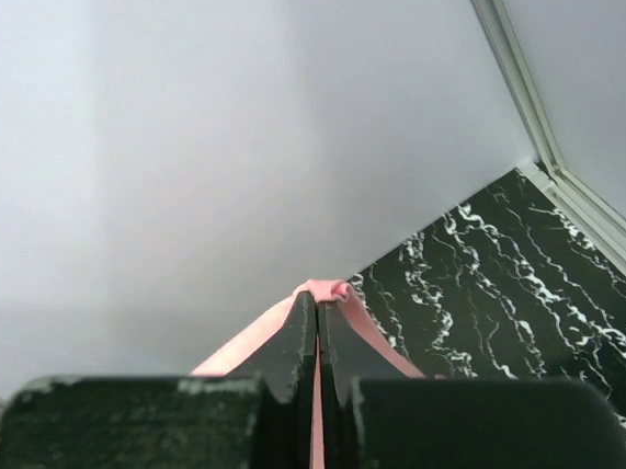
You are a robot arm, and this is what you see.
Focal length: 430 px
Query: How far away from the viewer does the point at (356,72) sit (cm)? No need to be exact.
Result: Approximately 62 centimetres
Query: Is the point at (477,72) nearer the camera than the point at (126,375), or is it the reverse?
Result: The point at (477,72)
Query: At what distance from the camera does the point at (273,149) appear (cm)? No need to be exact.
Result: Approximately 67 centimetres
Query: Camera-to-point at (98,175) range (cm)? No need to be exact.
Result: Approximately 64 centimetres
Query: Tell me the distance between the camera and the point at (611,219). (in cm) No need to be exact.
Result: Approximately 63 centimetres
Query: If you measured straight from the point at (477,72) to the point at (434,275) with a ruler, what would you get (cm)? No need to be exact.
Result: Approximately 35 centimetres
Query: How far is the point at (434,275) from where the picture was taken (cm)? No need to be exact.
Result: Approximately 78 centimetres
Query: In the actual world, the point at (273,149) is how far from the point at (98,175) (cm)? No need to be exact.
Result: Approximately 26 centimetres
